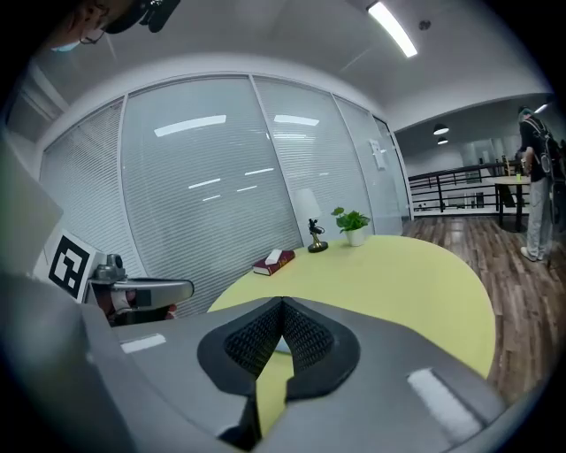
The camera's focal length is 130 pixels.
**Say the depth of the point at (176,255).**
67.2 cm

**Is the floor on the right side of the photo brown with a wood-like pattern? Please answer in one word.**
Yes

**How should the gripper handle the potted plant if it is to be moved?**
It should grasp the pot gently and keep it level, avoiding the leaves.

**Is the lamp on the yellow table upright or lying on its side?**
The lamp is standing upright.

